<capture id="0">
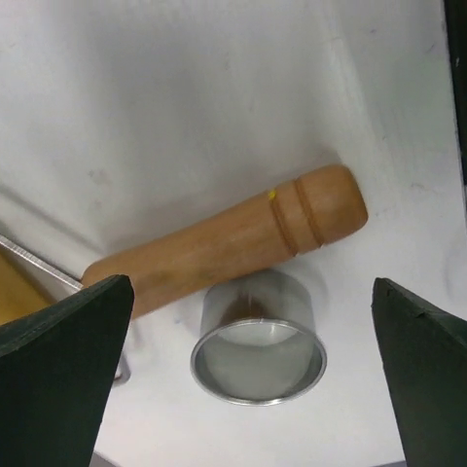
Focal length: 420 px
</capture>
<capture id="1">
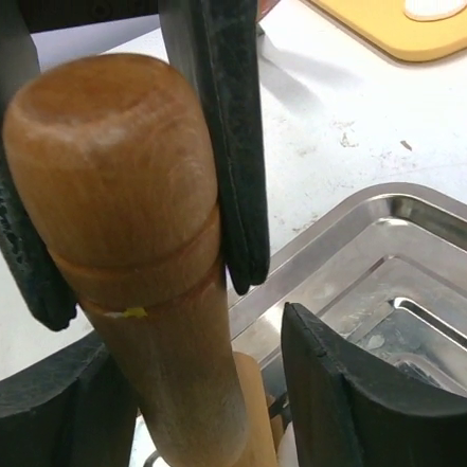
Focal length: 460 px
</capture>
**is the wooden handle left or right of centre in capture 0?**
right

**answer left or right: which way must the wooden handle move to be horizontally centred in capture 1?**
right

